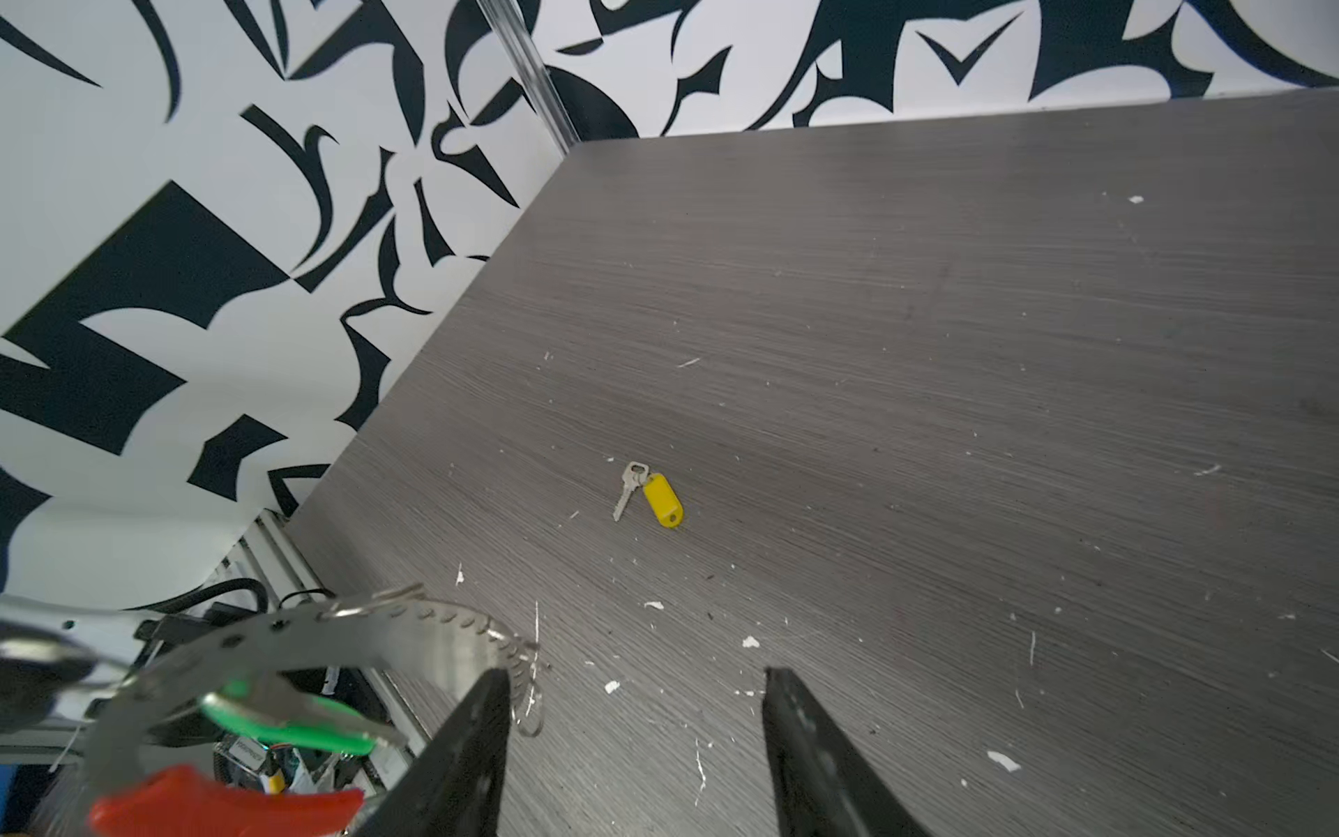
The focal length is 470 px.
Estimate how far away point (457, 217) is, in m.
0.754
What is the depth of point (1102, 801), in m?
0.220
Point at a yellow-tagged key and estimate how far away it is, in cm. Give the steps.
Pixel: (662, 498)
Endpoints: (649, 478), (677, 524)
Size in the image = √((677 − 649)² + (524 − 478)²) = 54 px
Real size ≈ 4.5 cm
Distance from the camera = focal length × real size ÷ size in the image = 470 × 4.5 ÷ 54 = 39.2 cm
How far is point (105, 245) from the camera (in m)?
0.486
